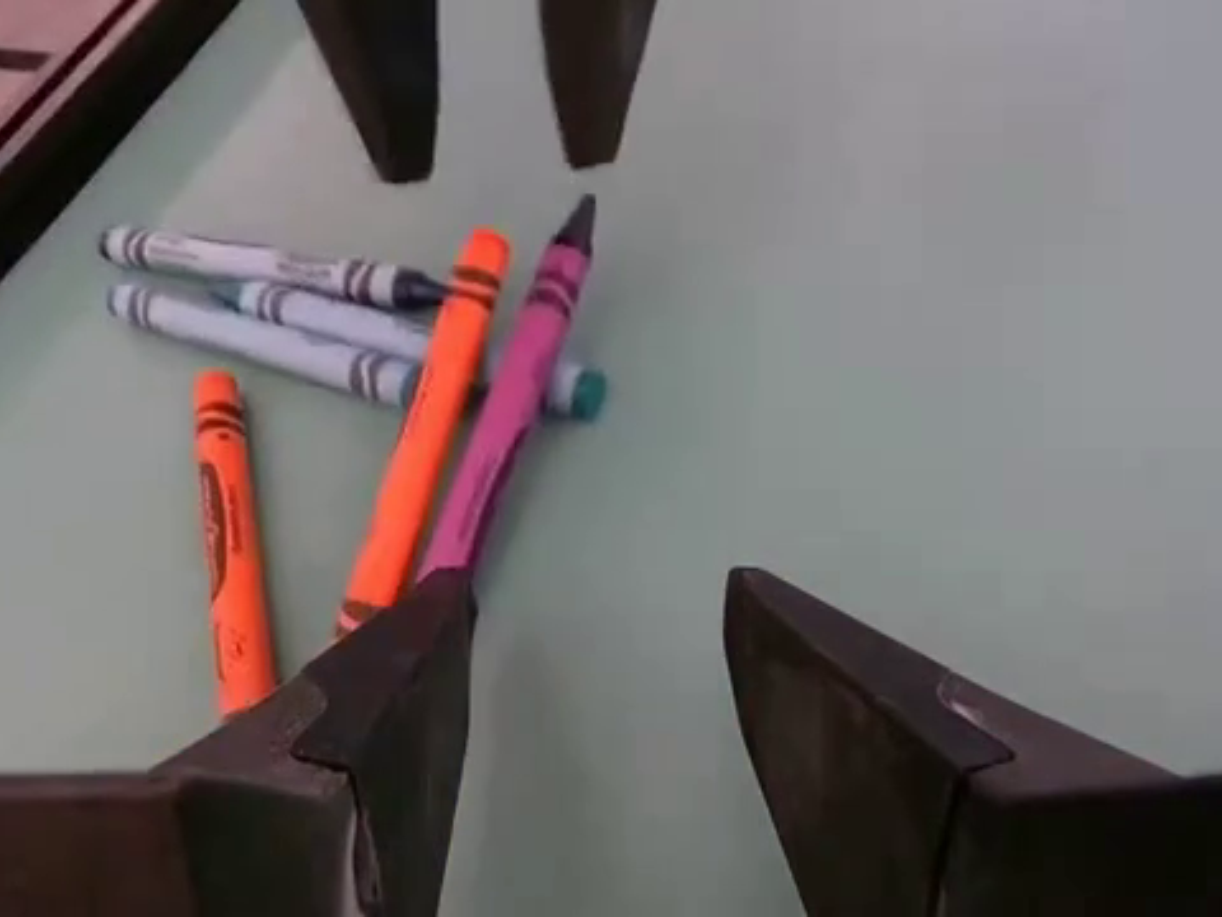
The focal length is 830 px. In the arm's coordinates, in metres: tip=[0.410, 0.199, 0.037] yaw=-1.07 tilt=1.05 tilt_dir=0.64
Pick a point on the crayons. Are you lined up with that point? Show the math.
Crayons: pixel (388, 383)
Where the gripper would land if lowered vertically: (620, 674)
Offset right in the image: about -0.036 m
Offset up in the image: about 0.054 m
Image right, in the arm's axes = (cos(yaw), sin(yaw)) = (cos(-1.07), sin(-1.07)) = (0.480, -0.877)
Image up, in the arm's axes = (-sin(yaw), cos(yaw)) = (0.877, 0.480)
Move = offset right * image right + offset up * image up = -0.036 * (0.480, -0.877) + 0.054 * (0.877, 0.480) = (0.030, 0.057) m
Target = tip + move = (0.410, 0.199) + (0.030, 0.057) = (0.440, 0.256) m
Length of the move = sqrt(0.030^2 + 0.057^2) = 0.064 m
Lined up (within 0.02 m)? 0.064 >= 0.02, so no
